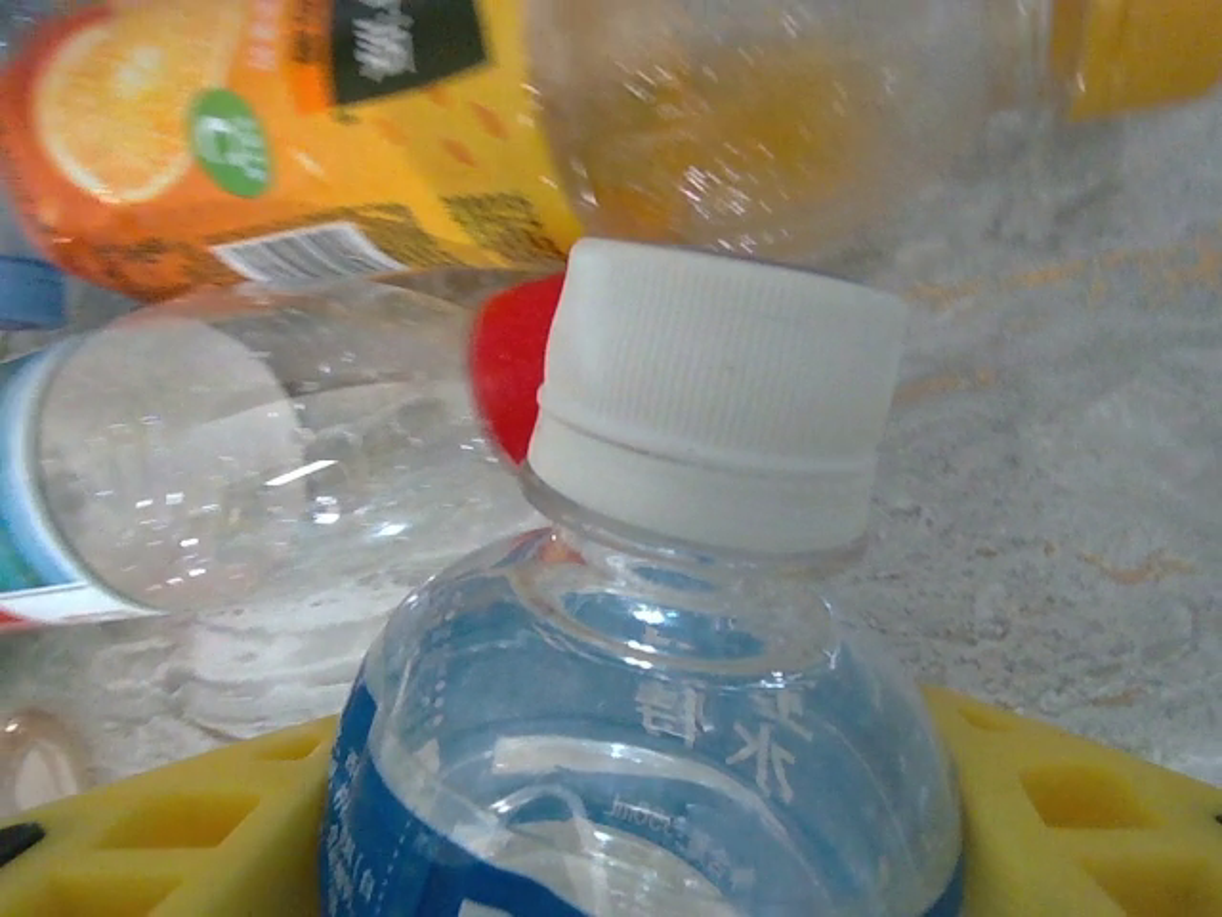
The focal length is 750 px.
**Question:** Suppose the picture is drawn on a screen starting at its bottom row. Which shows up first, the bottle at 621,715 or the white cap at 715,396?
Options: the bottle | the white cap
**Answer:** the bottle

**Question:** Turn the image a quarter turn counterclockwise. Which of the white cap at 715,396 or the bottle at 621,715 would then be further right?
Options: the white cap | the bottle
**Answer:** the bottle

